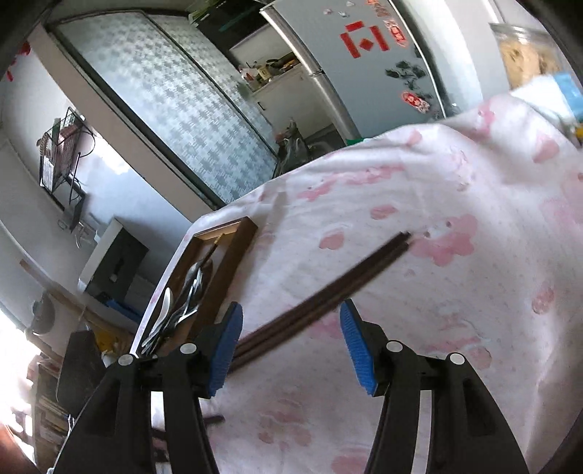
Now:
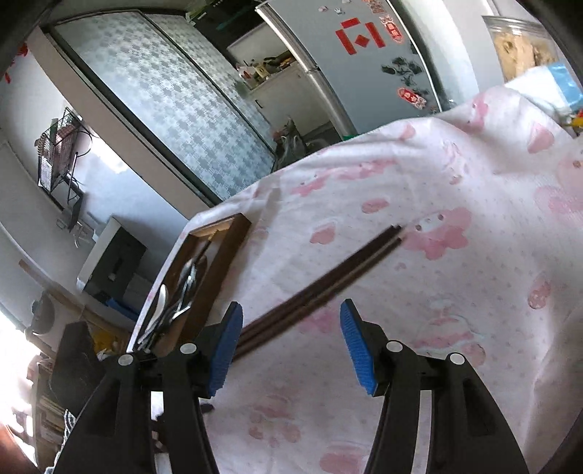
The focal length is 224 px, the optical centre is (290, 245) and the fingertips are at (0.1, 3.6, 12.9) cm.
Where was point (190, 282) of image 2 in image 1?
[196, 286]
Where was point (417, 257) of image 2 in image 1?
[426, 264]
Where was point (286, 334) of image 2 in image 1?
[295, 339]
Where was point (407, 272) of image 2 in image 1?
[416, 279]
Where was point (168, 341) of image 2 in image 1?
[173, 345]
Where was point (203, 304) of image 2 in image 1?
[210, 309]
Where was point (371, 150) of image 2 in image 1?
[377, 155]
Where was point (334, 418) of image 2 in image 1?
[345, 422]
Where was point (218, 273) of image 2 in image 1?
[225, 278]
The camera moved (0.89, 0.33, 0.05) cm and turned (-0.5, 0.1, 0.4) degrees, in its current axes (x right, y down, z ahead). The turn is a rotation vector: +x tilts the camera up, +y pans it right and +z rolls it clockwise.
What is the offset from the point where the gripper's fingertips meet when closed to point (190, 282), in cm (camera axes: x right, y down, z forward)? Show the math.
Match in image 1: (196, 286)
Lens distortion: small
Corrected for the turn = (196, 286) rotated by (0.5, -0.1, -0.4) degrees = (196, 285)
Disparity in x = 196 - 190 = 6 px, too small to triangulate
Estimated depth ≈ 29.6 cm
Right of the camera ≈ -14.3 cm
Down from the camera ≈ 5.3 cm
From the fingertips = (right, down, depth) - fingertips = (-14.3, 5.3, 29.6) - (0.1, 3.6, 12.9) = (-14.4, 1.7, 16.7) cm
If I closed now, would that point be between the fingertips? no
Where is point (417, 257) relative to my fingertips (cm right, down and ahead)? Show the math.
Match in image 1: (426, 264)
Lens distortion: too large to triangulate
Estimated depth ≈ 15.7 cm
Right of the camera ≈ 10.1 cm
Down from the camera ≈ 0.9 cm
From the fingertips = (right, down, depth) - fingertips = (10.1, 0.9, 15.7) - (0.1, 3.6, 12.9) = (10.0, -2.7, 2.8) cm
If I closed now, would that point be between the fingertips? no
